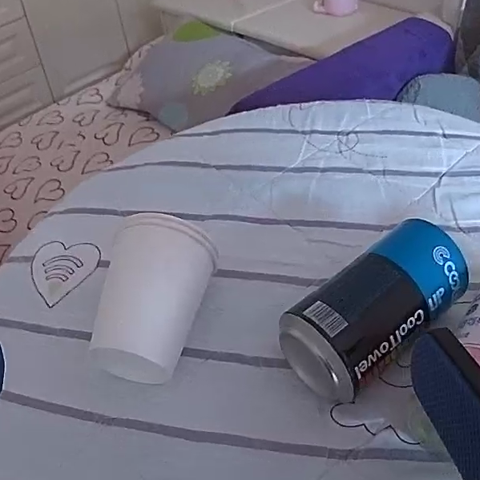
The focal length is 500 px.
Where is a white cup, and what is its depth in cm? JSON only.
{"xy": [163, 257], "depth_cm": 30.7}
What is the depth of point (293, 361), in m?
0.285
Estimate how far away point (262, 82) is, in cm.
117.1
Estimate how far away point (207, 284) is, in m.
0.331
